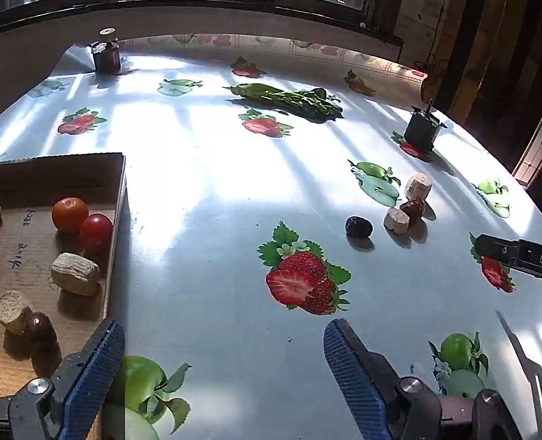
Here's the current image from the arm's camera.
Q: Say the depth of pixel (310,247). Reply in plain English.
A: It's roughly 272 mm from the lens.
Q: Say the depth of pixel (128,32). Reply in plain English.
A: It's roughly 993 mm from the lens.
Q: Say the depth of pixel (100,102). Reply in plain English.
A: It's roughly 417 mm from the lens.
Q: Say the depth of pixel (193,148). Reply in plain English.
A: It's roughly 350 mm from the lens.
Q: Say the depth of pixel (283,104). Reply in plain English.
A: It's roughly 490 mm from the lens.
Q: Say the depth of pixel (7,165). Reply in plain English.
A: It's roughly 221 mm from the lens.
Q: Tell me the distance from the viewpoint to pixel (392,207). Reply in plain English.
A: I'd estimate 346 mm.
Q: Can you estimate how far pixel (193,148) is from pixel (100,102)? Reply in plain English.
A: Around 222 mm.
